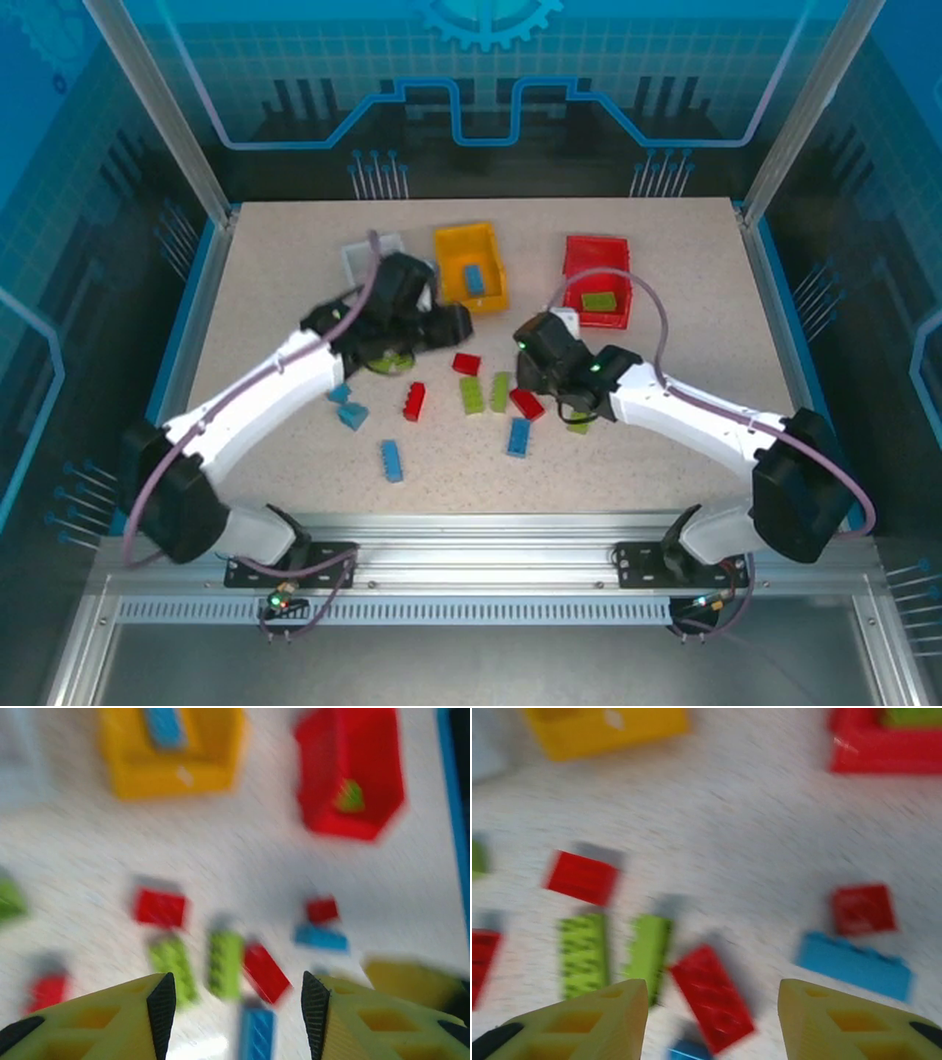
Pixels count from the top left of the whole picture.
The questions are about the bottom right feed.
Q: Do you know how wide the blue lego located at <854, 964> is? Report lengths in centimeters. Tell me briefly.
A: Probably around 2.2 centimetres.
